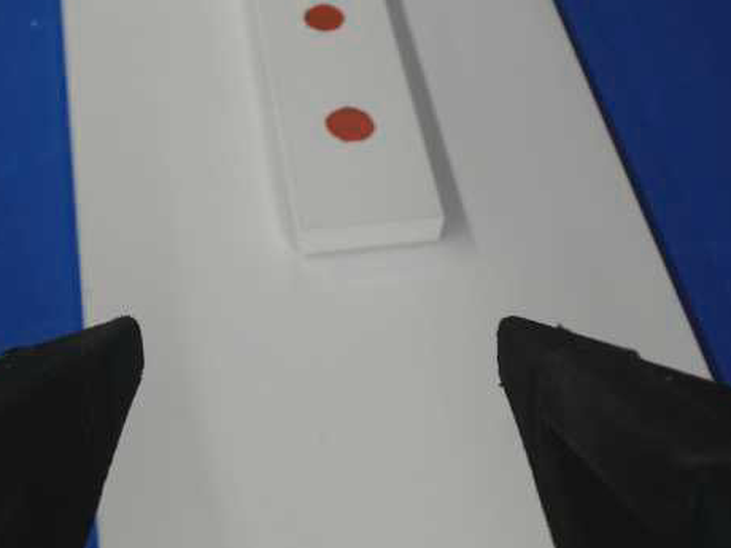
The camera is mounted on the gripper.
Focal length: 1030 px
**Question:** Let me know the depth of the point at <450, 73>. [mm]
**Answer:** ~465 millimeters

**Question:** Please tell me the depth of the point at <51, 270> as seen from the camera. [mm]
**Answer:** ~406 millimeters

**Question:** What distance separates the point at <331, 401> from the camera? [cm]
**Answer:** ~37.3 centimeters

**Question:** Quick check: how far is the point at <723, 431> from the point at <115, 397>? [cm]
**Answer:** ~8.5 centimeters

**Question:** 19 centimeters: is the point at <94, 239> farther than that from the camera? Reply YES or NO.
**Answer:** YES

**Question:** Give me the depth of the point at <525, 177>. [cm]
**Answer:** ~43.1 centimeters

